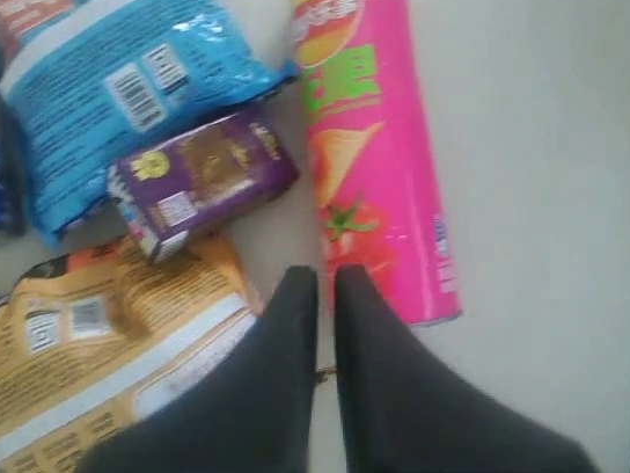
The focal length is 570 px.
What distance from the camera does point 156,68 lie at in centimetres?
28.1

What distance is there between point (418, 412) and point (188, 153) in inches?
9.32

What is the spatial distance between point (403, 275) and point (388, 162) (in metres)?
0.054

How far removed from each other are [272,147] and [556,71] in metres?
0.185

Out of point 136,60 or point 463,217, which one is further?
point 463,217

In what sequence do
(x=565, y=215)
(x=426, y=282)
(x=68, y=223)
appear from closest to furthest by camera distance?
(x=426, y=282)
(x=68, y=223)
(x=565, y=215)

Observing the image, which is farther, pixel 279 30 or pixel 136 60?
pixel 279 30

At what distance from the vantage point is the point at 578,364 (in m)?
0.332

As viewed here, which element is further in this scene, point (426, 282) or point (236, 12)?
point (236, 12)

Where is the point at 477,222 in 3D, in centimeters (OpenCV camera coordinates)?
(9.7, -0.9, 33.9)

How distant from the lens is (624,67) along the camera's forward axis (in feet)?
1.139

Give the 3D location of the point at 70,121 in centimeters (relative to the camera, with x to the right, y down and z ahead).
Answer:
(-12.3, -5.8, 28.7)

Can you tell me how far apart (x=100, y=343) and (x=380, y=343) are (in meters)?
0.212

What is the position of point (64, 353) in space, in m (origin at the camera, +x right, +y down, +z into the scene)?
(-0.113, 0.052, 0.267)

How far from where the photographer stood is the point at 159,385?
0.266 meters

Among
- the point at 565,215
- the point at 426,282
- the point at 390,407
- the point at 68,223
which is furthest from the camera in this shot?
the point at 565,215

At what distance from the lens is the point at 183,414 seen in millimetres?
71

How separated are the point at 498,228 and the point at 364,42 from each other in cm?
13.9

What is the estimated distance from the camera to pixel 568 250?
338 millimetres

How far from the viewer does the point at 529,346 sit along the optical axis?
13.08 inches

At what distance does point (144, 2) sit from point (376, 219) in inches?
6.18

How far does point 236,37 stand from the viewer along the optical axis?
298 mm

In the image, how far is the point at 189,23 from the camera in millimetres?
282
